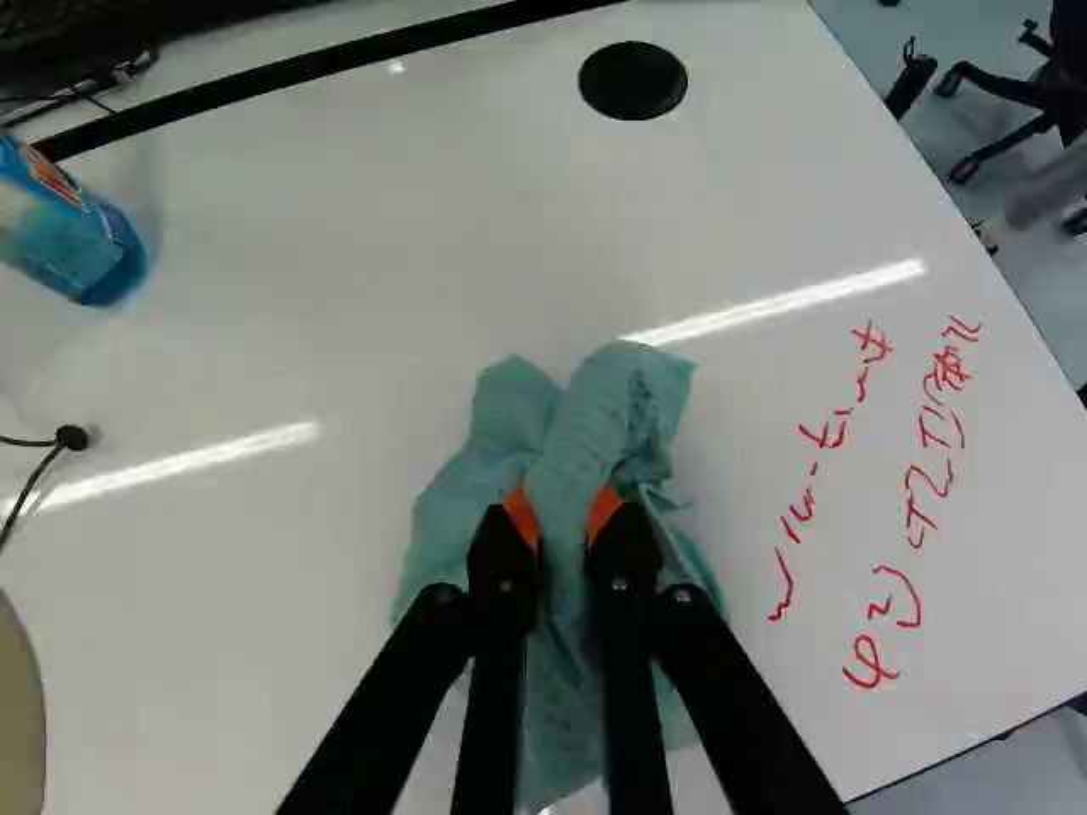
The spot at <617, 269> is 0cm above the work surface.
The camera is 25cm above the work surface.
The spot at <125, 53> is 2cm above the work surface.
